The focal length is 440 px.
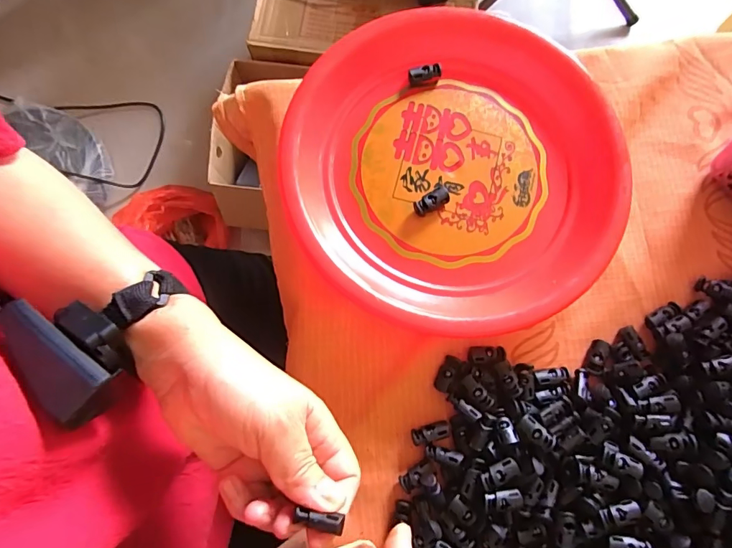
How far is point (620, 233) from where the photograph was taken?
31.5 centimetres

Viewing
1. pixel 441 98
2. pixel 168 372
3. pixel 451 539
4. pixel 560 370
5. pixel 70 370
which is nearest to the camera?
pixel 70 370

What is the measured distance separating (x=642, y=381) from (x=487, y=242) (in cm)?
15.1

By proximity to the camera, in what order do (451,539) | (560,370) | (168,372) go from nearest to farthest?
(168,372)
(451,539)
(560,370)

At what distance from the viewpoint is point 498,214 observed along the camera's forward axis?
342 millimetres

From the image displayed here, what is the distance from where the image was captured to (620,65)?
38.4 centimetres

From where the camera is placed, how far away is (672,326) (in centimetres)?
32.6

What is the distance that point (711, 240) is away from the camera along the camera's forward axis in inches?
14.09

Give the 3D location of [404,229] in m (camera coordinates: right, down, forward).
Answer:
(0.030, -0.035, 0.339)

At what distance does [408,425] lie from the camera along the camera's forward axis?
0.327m

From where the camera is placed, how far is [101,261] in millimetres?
260

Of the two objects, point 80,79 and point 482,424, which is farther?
point 80,79

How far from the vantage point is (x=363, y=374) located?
0.333 m

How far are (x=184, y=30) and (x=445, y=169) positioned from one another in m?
1.010

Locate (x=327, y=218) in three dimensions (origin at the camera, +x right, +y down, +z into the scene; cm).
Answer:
(-2.9, -4.1, 32.8)

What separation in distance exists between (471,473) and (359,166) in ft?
0.791

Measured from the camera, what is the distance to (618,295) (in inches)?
13.70

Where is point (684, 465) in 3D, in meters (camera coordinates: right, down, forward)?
(0.214, 0.129, 0.291)

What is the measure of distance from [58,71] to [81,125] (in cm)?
23.2

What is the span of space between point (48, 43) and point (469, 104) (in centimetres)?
110.6

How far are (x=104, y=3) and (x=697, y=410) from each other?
134.0cm

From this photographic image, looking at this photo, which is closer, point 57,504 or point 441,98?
point 57,504

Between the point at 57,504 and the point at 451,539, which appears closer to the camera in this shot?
the point at 57,504
